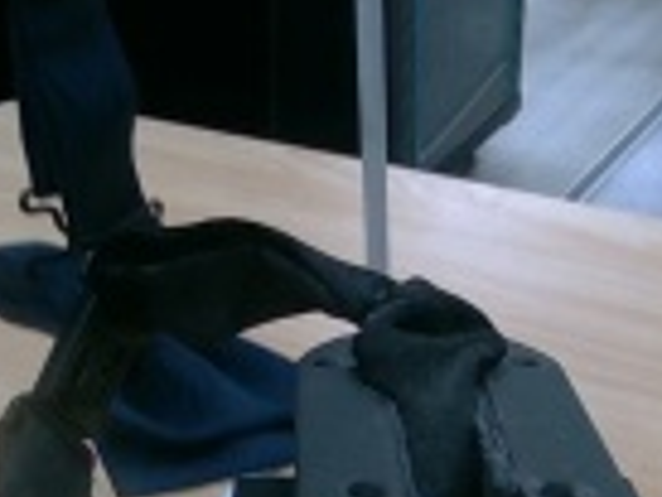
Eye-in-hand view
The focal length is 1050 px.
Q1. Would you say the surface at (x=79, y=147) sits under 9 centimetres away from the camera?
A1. No.

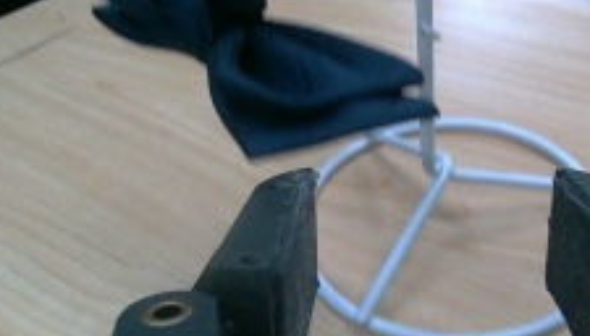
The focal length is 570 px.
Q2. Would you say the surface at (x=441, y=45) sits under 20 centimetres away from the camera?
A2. No.

